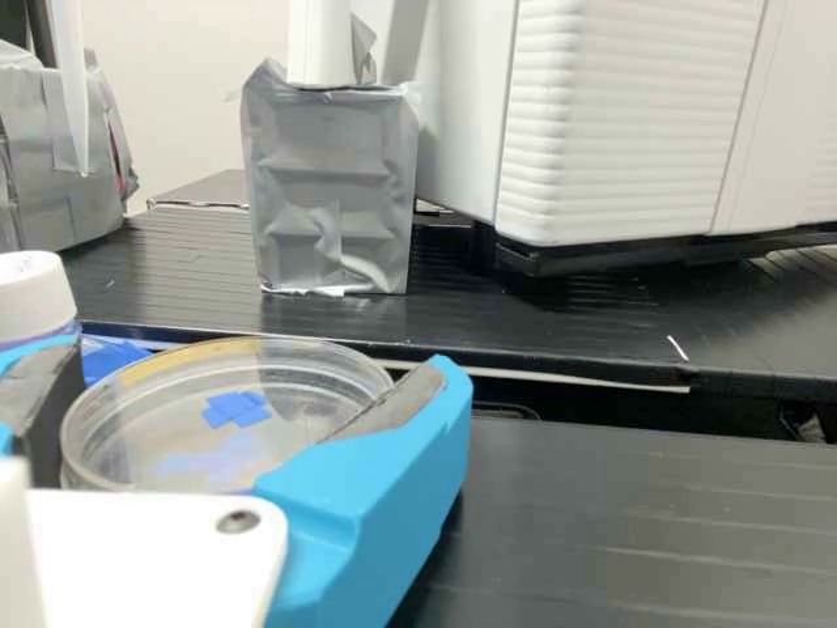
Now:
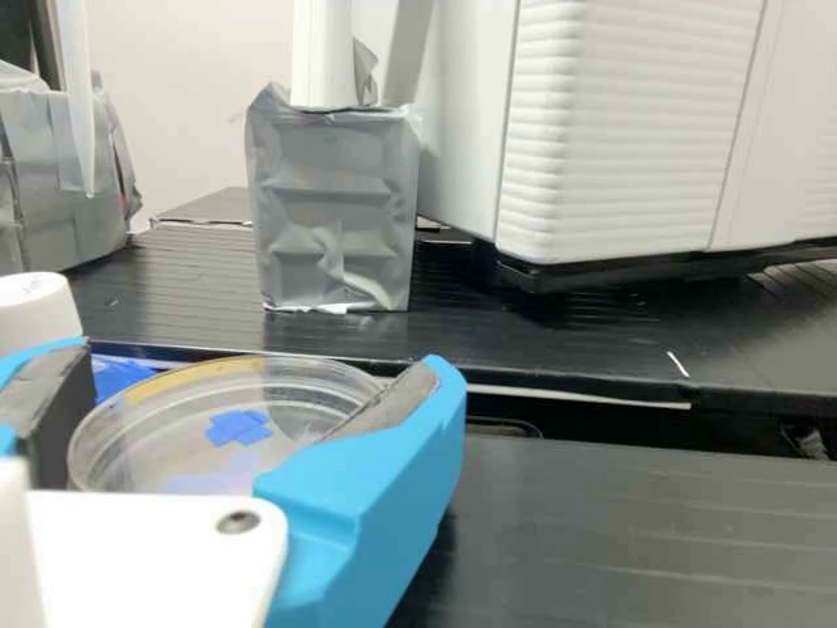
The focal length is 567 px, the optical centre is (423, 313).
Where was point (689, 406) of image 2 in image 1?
[688, 389]
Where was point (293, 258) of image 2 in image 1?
[290, 240]
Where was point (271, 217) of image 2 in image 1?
[267, 198]
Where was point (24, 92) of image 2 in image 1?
[16, 69]
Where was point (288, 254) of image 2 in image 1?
[285, 235]
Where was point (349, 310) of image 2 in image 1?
[347, 293]
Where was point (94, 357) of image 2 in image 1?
[88, 340]
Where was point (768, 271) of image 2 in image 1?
[769, 256]
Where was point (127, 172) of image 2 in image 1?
[123, 152]
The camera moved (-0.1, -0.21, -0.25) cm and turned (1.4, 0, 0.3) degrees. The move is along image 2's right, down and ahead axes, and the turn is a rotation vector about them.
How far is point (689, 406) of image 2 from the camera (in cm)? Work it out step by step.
In image 1: (688, 389)
Lens distortion: small
With the camera's turn undone = (688, 389) rotated by (-1.4, 0, -0.3) degrees = (689, 402)
Disparity in y = 402 - 406 = -4 px, too small to triangulate
Depth by eye ~ 26.1 cm
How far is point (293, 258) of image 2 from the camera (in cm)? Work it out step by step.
In image 1: (290, 240)
Lens distortion: small
With the camera's turn undone = (290, 240) rotated by (-1.4, 0, -0.3) degrees = (290, 255)
Disparity in x = 290 - 293 = -3 px, too small to triangulate
Depth by eye ~ 32.9 cm
